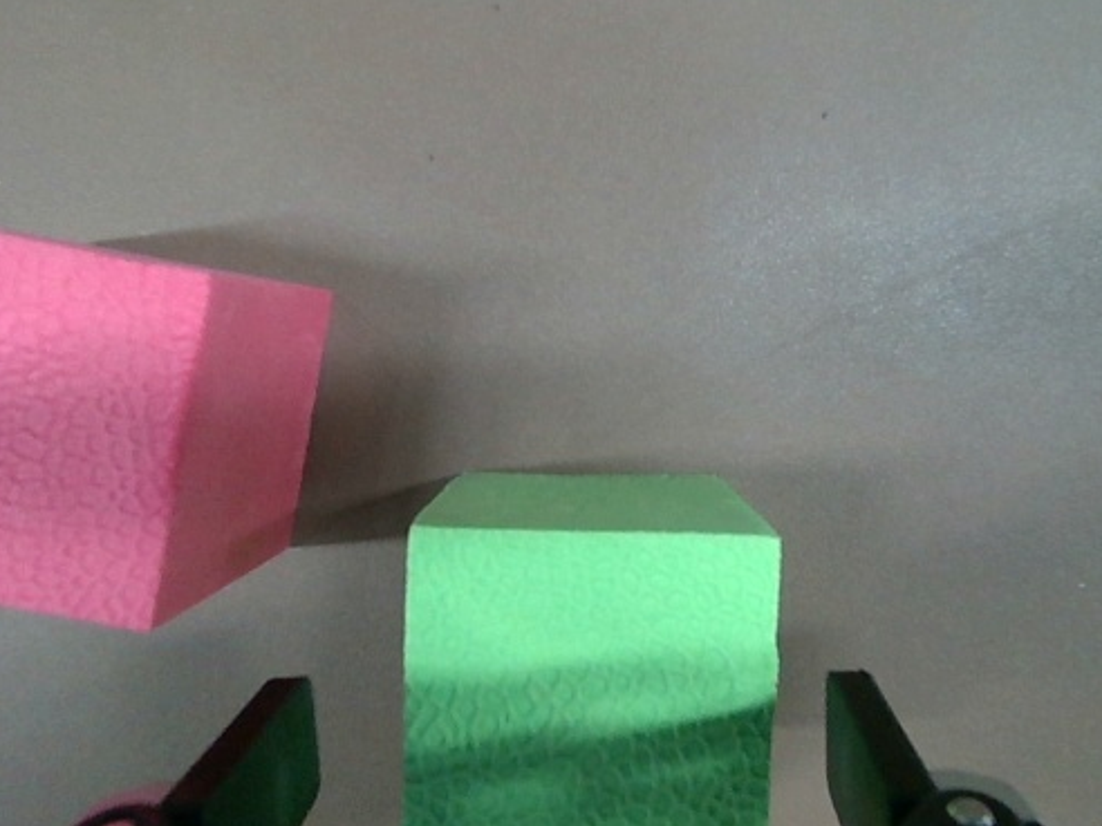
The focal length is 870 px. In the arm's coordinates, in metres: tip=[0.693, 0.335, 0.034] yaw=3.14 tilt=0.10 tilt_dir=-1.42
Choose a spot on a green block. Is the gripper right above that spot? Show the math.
Green block: pixel (587, 695)
Spot straight below the gripper: (573, 687)
Gap right in the picture ≈ 0.004 m
Gap up in the picture ≈ 0.007 m
Picture right, in the arm's axes = (cos(yaw), sin(yaw)) = (cos(3.14), sin(3.14)) = (-1.000, 0.002)
Picture up, in the arm's axes = (-sin(yaw), cos(yaw)) = (-0.002, -1.000)
Move = gap right × picture right + gap up × picture up = 0.004 × (-1.000, 0.002) + 0.007 × (-0.002, -1.000) = (-0.004, -0.007) m
New position = tip + move = (0.693, 0.335) + (-0.004, -0.007) = (0.689, 0.328) m
Length of the move = √((-0.004)² + (-0.007)²) = 0.008 m
Lined up (within 0.02 m)? 0.008 < 0.02, so yes
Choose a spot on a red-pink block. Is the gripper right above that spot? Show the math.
Red-pink block: pixel (99, 426)
Spot straight below the gripper: (573, 687)
Gap right in the picture ≈ -0.074 m
Gap up in the picture ≈ 0.052 m
Picture right, in the arm's axes = (cos(yaw), sin(yaw)) = (cos(3.14), sin(3.14)) = (-1.000, 0.002)
Picture up, in the arm's axes = (-sin(yaw), cos(yaw)) = (-0.002, -1.000)
Move = gap right × picture right + gap up × picture up = -0.074 × (-1.000, 0.002) + 0.052 × (-0.002, -1.000) = (0.074, -0.052) m
New position = tip + move = (0.693, 0.335) + (0.074, -0.052) = (0.767, 0.283) m
Length of the move = √(0.074² + (-0.052)²) = 0.090 m
Lined up (within 0.02 m)? 0.090 ≥ 0.02, so no
